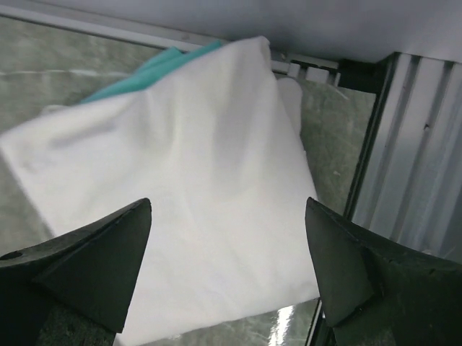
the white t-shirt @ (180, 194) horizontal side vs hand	left
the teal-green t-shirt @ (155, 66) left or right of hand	left
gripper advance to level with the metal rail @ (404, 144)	4.4 inches
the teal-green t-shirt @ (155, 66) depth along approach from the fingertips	6.5 inches
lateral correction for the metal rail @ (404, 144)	right
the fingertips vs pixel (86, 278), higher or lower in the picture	higher
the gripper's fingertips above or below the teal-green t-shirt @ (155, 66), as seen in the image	below
